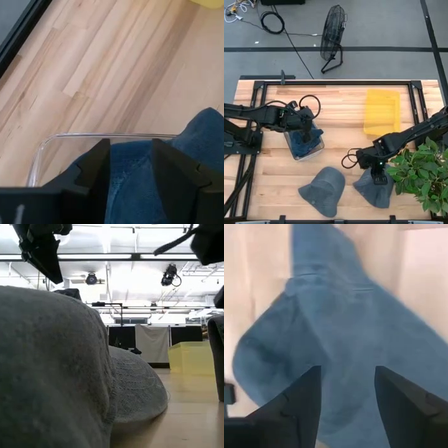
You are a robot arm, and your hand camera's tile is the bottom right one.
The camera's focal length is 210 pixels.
Going 19 cm along the direction the fingers point: short of the grey hat near (351, 331) still? No.
Estimate how far the grey hat near (351, 331) sits to the left or right of the gripper tips. I need it in centimeters. 0.8 cm right.
